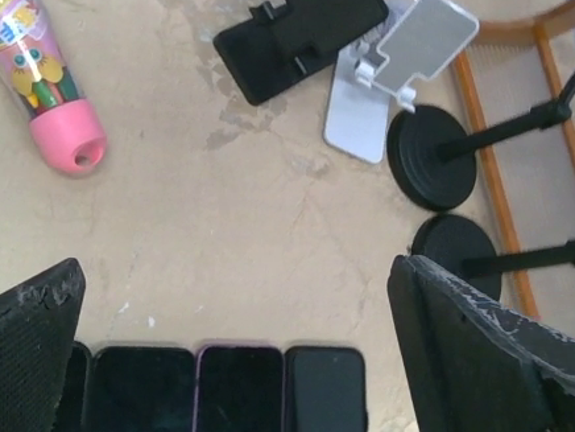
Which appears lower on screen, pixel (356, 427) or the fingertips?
pixel (356, 427)

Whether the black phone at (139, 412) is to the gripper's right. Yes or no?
no

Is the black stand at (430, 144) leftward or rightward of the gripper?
right

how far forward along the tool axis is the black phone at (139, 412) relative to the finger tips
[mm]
52

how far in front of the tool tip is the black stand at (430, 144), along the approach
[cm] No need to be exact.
32

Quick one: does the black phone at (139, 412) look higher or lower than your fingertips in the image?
lower

